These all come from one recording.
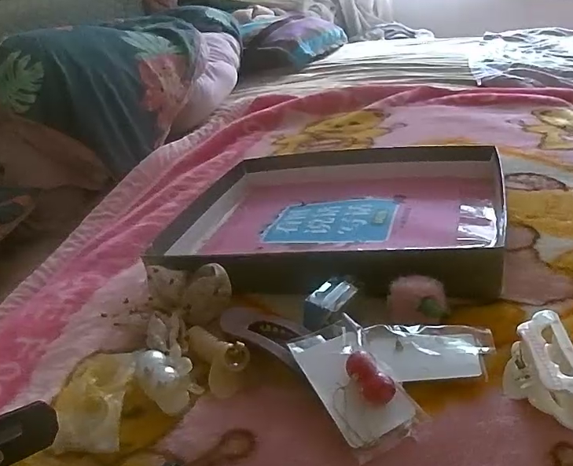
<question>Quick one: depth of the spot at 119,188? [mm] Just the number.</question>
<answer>688</answer>
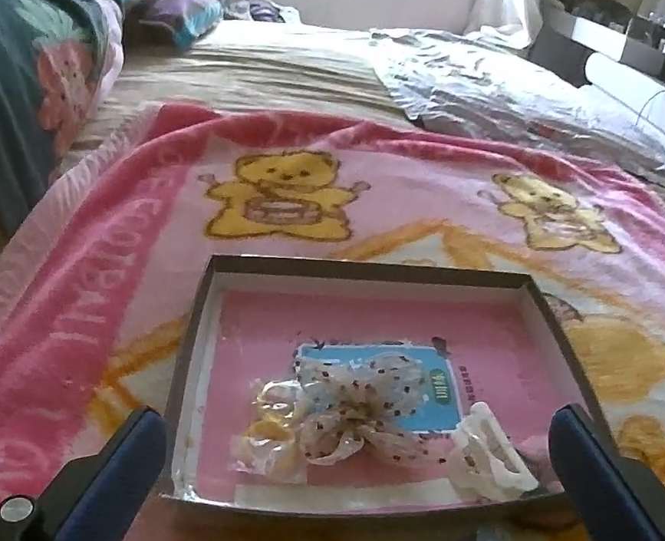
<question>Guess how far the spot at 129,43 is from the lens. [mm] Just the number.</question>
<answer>1062</answer>
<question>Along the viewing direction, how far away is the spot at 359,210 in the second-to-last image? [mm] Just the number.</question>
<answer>472</answer>
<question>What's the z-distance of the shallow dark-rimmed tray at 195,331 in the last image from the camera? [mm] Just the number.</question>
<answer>346</answer>
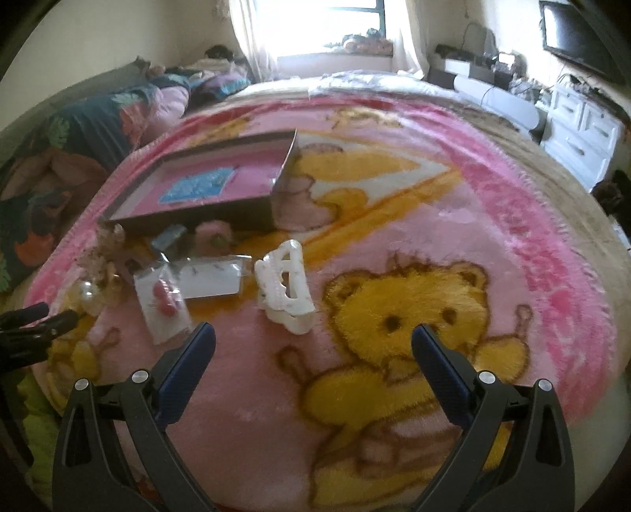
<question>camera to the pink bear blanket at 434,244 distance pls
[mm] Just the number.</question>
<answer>221</answer>
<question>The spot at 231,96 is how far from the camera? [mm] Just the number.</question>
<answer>1116</answer>
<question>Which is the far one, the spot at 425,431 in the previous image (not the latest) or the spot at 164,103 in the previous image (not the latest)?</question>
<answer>spot at 164,103 in the previous image (not the latest)</answer>
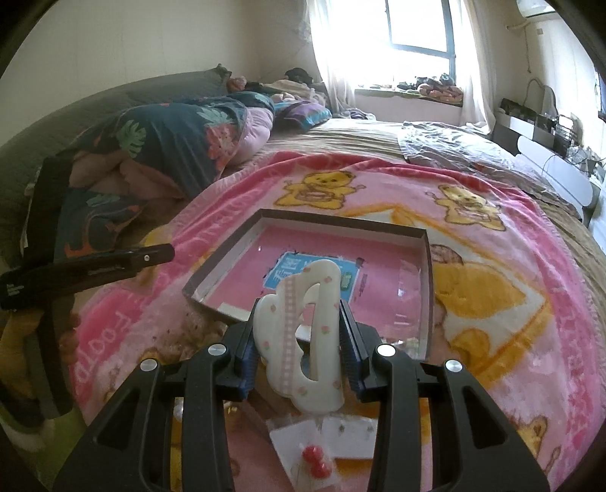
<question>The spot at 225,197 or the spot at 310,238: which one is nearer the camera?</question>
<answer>spot at 310,238</answer>
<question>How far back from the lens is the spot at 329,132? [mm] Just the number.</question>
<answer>1139</answer>
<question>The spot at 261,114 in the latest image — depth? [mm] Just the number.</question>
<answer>951</answer>
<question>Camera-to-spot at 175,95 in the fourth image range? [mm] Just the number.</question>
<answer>1219</answer>
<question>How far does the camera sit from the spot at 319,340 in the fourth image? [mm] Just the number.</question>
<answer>93</answer>
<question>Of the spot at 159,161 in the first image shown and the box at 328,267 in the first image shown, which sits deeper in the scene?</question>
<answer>spot at 159,161 in the first image shown</answer>
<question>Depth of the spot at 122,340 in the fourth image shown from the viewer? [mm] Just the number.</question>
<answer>256</answer>
